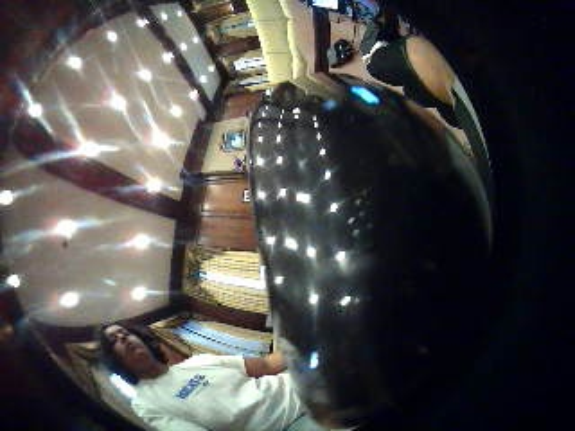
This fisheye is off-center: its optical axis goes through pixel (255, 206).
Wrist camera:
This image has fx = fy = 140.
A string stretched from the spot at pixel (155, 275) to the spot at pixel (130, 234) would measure 1.4 meters.
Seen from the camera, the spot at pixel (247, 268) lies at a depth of 3.4 meters.
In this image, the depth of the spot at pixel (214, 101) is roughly 4.8 meters.
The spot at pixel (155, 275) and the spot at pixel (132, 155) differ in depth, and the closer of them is the spot at pixel (132, 155).
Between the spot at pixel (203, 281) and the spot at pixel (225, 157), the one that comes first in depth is the spot at pixel (203, 281).
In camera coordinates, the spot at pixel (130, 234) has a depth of 2.6 meters.
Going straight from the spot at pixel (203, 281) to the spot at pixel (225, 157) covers 3.9 meters.
